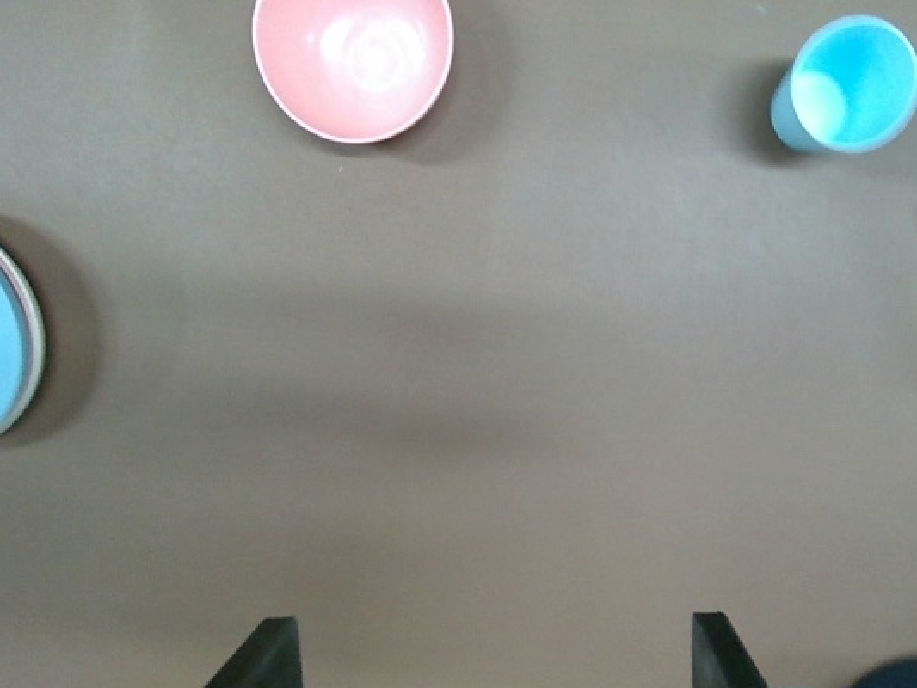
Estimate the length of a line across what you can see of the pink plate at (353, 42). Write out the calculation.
Physical span ≈ 13.3 cm
Edge pixels: (255, 54), (451, 54)
Apparent span = 451 − 255 = 196 px
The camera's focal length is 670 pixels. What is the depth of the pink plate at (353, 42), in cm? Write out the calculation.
Depth = focal length × physical span / apparent span = 670 × 13.3 / 196 = 45.5 cm
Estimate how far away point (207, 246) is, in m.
0.525
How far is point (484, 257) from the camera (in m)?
0.515
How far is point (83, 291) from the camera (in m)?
0.537
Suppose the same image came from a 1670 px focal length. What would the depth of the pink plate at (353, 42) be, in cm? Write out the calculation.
Depth = focal length × physical span / apparent span = 1670 × 13.3 / 196 = 113.3 cm
